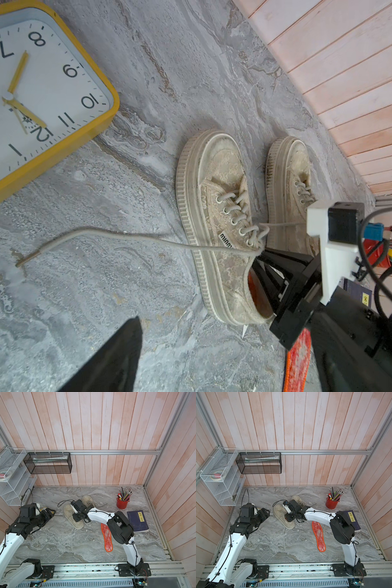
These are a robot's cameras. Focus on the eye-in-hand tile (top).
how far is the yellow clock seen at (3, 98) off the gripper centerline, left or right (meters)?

0.171 m to the left

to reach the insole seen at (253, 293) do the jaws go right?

yes

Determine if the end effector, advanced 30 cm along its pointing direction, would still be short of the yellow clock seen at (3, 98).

no

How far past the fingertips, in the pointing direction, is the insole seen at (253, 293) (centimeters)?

13.1 cm

